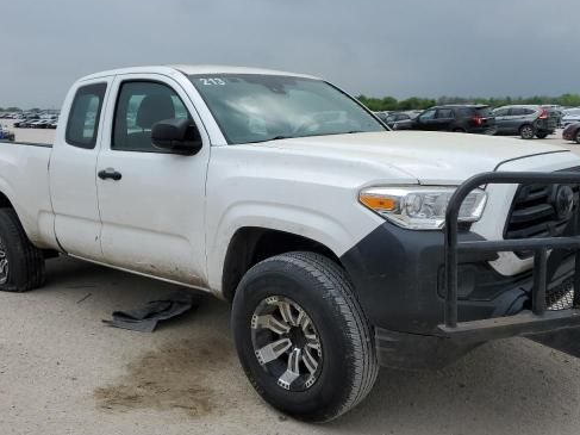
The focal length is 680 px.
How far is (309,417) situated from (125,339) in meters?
1.89

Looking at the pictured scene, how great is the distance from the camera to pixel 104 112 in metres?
4.87

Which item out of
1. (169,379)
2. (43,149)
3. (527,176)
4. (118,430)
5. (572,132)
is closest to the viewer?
(527,176)

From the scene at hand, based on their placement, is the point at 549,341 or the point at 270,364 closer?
the point at 549,341

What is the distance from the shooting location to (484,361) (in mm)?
4320

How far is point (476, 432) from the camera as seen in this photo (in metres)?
3.48

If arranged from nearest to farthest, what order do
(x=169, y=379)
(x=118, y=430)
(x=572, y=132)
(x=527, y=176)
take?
(x=527, y=176)
(x=118, y=430)
(x=169, y=379)
(x=572, y=132)

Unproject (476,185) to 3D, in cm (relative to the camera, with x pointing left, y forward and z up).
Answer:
(-78, 282, 13)

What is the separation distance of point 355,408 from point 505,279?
3.74 feet

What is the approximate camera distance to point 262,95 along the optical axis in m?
4.48

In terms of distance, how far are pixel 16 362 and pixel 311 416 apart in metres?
2.13

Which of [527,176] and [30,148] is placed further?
[30,148]

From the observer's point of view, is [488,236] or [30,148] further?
[30,148]

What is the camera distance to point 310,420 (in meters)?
3.49

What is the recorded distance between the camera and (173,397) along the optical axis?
391 centimetres

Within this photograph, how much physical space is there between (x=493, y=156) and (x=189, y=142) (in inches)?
68.1

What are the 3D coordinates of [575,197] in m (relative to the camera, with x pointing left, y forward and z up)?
(-1.49, 3.50, 0.11)

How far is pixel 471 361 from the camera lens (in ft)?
14.2

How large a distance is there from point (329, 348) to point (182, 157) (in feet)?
5.09

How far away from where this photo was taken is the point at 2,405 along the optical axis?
3.82m

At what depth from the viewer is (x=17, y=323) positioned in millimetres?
5246

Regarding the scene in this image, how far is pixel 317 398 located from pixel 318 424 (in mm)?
232

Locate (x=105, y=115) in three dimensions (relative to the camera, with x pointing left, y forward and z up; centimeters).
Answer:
(131, 485, 73)
